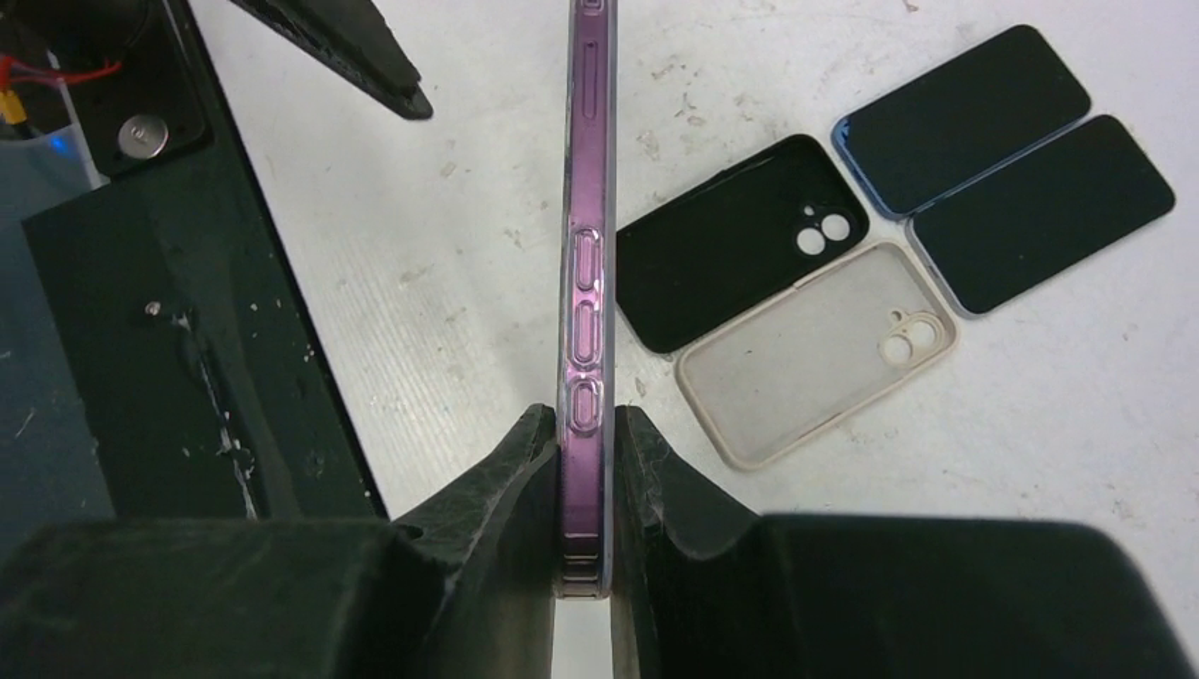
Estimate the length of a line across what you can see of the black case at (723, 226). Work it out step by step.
True size: about 7.7 cm
Endpoints: (700, 185), (765, 299)
Apparent size = sqrt((765 - 700)^2 + (299 - 185)^2) = 131 px
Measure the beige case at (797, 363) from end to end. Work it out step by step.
True size: about 15.4 cm
Endpoints: (701, 421), (927, 286)
Apparent size = sqrt((927 - 701)^2 + (421 - 286)^2) = 263 px
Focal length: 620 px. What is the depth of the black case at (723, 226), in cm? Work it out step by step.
Distance from the camera = focal length * true size / apparent size = 620 * 7.7 / 131 = 36.4 cm
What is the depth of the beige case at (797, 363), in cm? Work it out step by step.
Distance from the camera = focal length * true size / apparent size = 620 * 15.4 / 263 = 36.3 cm
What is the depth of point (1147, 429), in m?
0.341
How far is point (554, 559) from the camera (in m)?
0.107
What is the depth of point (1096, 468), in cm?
33.8
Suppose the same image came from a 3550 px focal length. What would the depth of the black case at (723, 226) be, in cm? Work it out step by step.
Distance from the camera = focal length * true size / apparent size = 3550 * 7.7 / 131 = 208.7 cm
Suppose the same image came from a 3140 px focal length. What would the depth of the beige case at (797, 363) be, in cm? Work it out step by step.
Distance from the camera = focal length * true size / apparent size = 3140 * 15.4 / 263 = 183.9 cm
